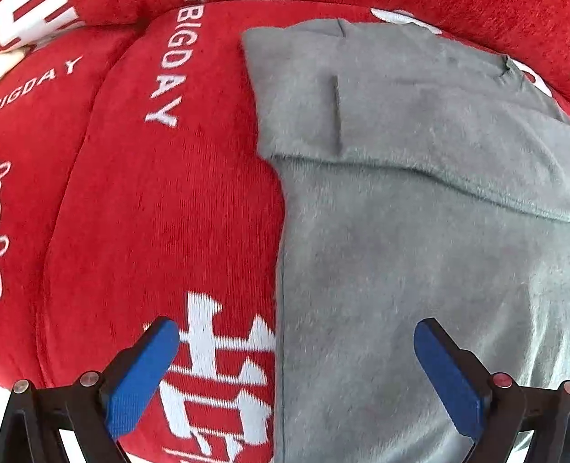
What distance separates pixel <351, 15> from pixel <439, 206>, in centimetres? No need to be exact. It's about 24cm.
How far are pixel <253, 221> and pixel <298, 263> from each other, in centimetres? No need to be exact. I get 4cm.
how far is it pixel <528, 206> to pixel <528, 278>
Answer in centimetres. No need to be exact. Around 6cm.
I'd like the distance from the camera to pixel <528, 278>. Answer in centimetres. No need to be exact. About 17cm.
